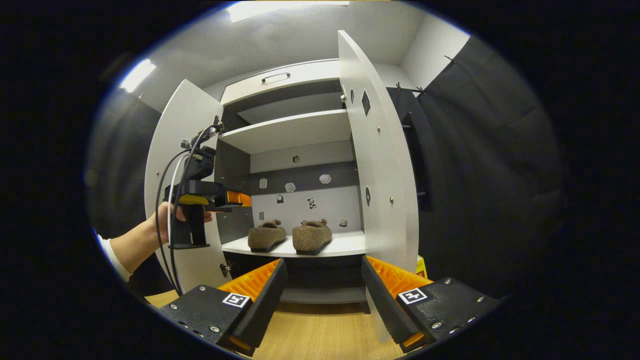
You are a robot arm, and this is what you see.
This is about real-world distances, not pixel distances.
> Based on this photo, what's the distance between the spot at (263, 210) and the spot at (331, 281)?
Somewhere around 0.492 metres.
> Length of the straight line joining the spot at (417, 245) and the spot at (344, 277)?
They're about 0.538 metres apart.
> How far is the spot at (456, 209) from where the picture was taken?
0.713 metres.
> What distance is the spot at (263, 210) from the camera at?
Roughly 0.751 metres from the viewpoint.
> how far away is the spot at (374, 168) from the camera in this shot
Close to 0.245 metres.
